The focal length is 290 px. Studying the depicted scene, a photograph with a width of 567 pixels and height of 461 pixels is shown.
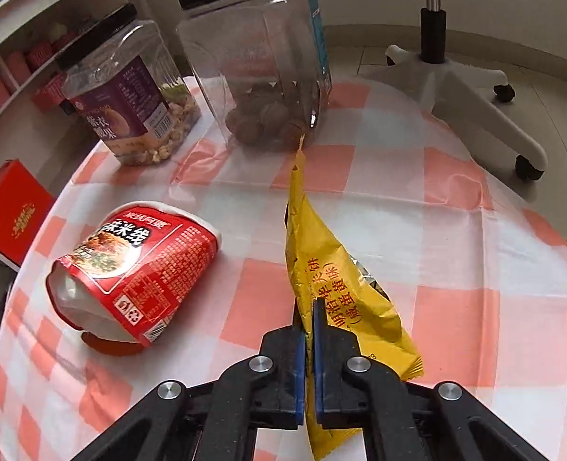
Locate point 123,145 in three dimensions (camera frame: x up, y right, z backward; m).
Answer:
(0.092, -0.177, -0.276)

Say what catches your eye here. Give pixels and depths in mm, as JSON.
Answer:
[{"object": "crushed red noodle cup", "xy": [132, 276], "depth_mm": 148}, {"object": "purple-labelled nut jar", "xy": [127, 92], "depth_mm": 214}, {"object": "yellow snack wrapper", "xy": [335, 276], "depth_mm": 116}, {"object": "office chair", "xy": [453, 68], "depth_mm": 445}]

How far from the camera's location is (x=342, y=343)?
0.09 metres

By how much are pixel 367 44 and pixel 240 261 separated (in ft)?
3.40

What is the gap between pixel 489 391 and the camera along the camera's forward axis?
0.355ft

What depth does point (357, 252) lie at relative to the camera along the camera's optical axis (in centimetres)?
17.7

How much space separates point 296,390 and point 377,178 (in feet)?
0.55

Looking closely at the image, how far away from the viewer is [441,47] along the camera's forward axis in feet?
1.38

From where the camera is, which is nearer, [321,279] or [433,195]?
[321,279]

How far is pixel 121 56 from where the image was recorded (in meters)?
0.19

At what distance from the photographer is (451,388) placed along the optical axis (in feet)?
0.20

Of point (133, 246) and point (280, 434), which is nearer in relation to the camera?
point (280, 434)

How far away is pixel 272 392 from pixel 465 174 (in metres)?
0.20

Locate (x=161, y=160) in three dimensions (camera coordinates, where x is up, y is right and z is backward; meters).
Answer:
(0.076, -0.134, -0.292)

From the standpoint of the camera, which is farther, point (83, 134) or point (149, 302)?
point (83, 134)

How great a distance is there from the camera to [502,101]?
1.900 feet

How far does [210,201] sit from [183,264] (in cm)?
7.7

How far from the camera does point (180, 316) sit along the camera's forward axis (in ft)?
0.61
